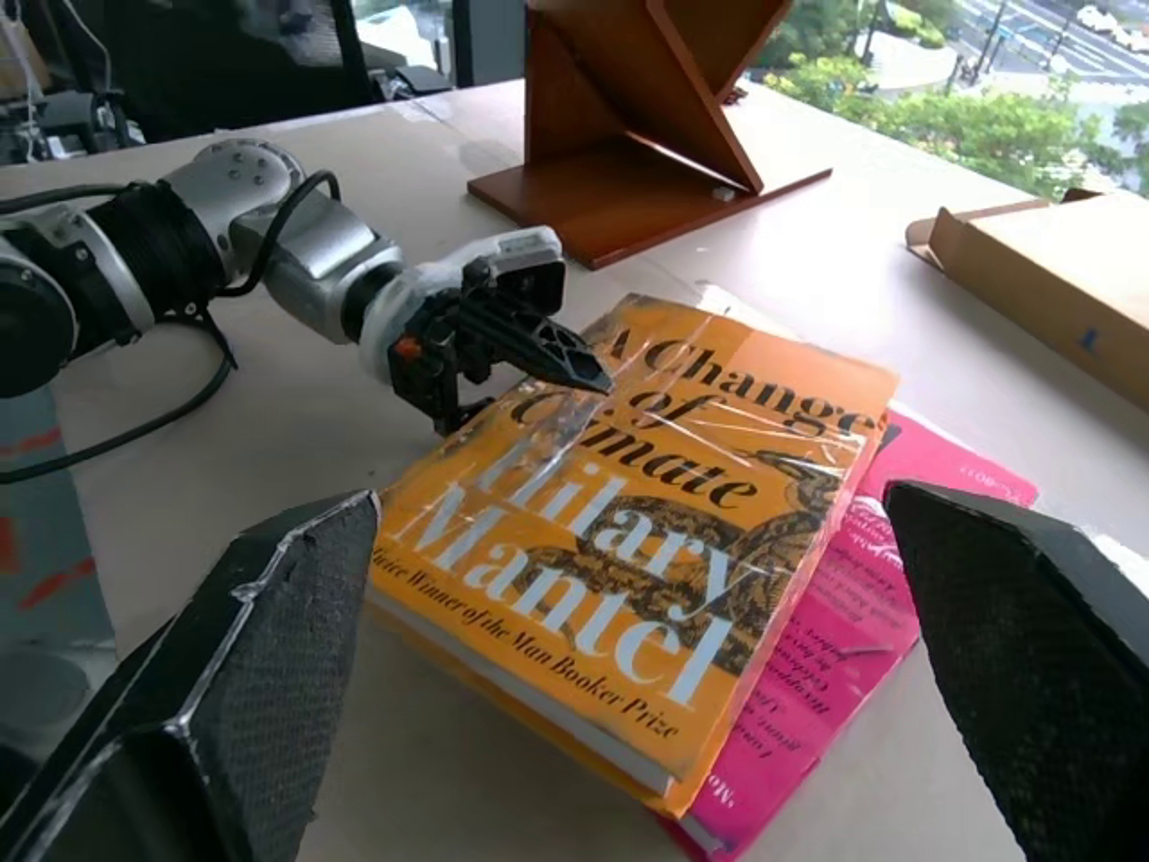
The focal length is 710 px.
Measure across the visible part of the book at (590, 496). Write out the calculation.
Actual size ≈ 15.3 cm
Endpoints: (462, 429), (792, 601)
Apparent size = sqrt((792 - 462)^2 + (601 - 429)^2) = 372 px
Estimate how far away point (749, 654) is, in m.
0.23
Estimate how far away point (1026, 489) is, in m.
0.32
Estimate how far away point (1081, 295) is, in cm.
43.4
